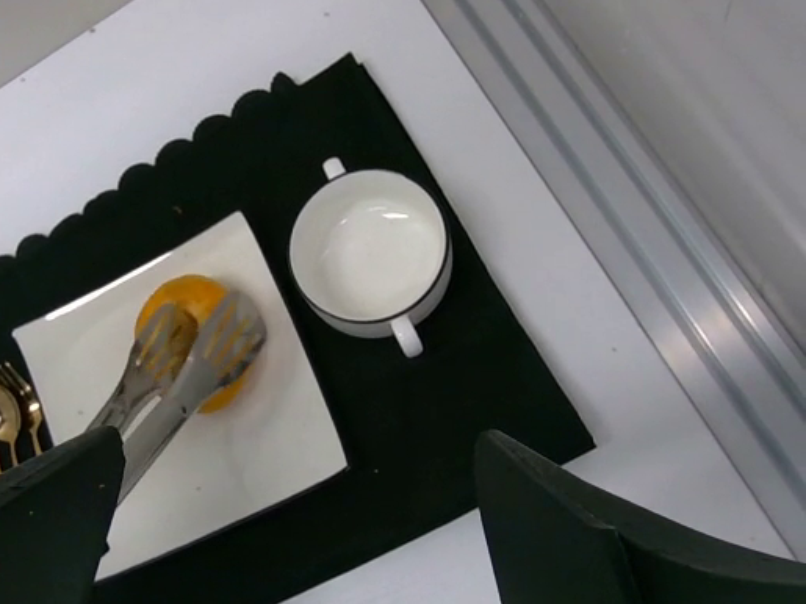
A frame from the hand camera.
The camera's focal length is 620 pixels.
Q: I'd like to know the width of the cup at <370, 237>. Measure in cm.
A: 10.9
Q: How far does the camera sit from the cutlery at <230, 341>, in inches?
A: 16.3
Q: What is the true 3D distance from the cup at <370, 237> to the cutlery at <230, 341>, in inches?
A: 4.9
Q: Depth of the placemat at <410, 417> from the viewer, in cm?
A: 41.8
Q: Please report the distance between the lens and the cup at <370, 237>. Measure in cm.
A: 43.6
